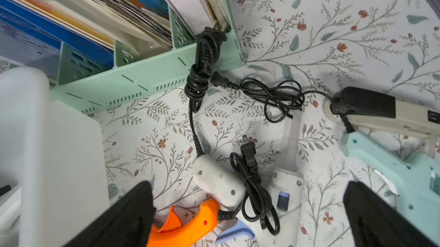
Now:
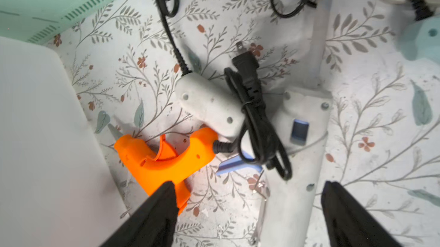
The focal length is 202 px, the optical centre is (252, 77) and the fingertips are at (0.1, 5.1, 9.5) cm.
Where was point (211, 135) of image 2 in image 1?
[216, 206]
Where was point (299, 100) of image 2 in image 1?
[283, 177]
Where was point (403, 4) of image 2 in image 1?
[340, 123]
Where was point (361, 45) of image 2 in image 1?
[319, 145]
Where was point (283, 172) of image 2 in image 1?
[273, 230]
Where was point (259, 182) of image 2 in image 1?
out of view
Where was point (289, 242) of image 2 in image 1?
out of view
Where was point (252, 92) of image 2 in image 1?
[253, 170]
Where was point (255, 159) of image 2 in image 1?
[256, 217]
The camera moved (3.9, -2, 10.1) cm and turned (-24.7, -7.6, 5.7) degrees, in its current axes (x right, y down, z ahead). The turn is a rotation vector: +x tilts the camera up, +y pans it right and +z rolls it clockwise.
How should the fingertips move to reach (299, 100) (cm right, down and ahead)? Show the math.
Same point in image 1: (283, 177)
Lens distortion: small, but non-square pixels can throw off triangulation
Depth by eye ~ 15.4 cm
Right of the camera = (x - centre x) * depth / focal length = (299 - 252) * 15.4 / 202 = 3.6 cm
Down from the camera = (y - centre y) * depth / focal length = (100 - 77) * 15.4 / 202 = 1.8 cm
Offset = (right, down, depth) - fingertips = (3.6, 1.8, 15.4) - (0.1, 5.1, 9.5) = (3.5, -3.3, 5.9) cm
Is that point where the fingertips would close? no
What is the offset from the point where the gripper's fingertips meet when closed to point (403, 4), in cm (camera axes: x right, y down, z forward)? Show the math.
Same point in image 1: (340, 123)
Lens distortion: small
Without the rotation = (340, 123) rotated by (24.7, 7.6, -5.7) degrees = (375, 23)
Shift in x = 375 - 403 = -28 px
Pixels from centre = 375 - 252 = 123 px
Depth = (focal length * move right - pixels from centre * move ahead) / shift = (202 * 3.9 - 123 * 10.1) / (-28) = (787.8 - 1242.3) / (-28) = -454.5 / (-28) = 16.2 cm
Right of the camera ~ 12.2 cm
Down from the camera ~ -5.5 cm
Offset = (right, down, depth) - fingertips = (12.2, -5.5, 16.2) - (0.1, 5.1, 9.5) = (12.1, -10.6, 6.7) cm
Is that point where the fingertips would close? no
